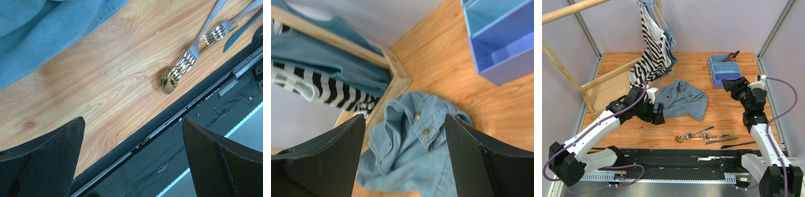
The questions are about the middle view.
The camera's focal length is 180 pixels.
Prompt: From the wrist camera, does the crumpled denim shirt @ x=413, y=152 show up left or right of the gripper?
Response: I'd say right.

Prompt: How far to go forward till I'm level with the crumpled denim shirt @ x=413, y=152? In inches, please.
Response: 3.5 inches.

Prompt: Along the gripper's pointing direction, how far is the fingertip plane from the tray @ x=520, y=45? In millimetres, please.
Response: It's 186 millimetres.

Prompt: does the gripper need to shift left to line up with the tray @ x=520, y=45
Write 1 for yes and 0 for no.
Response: 0

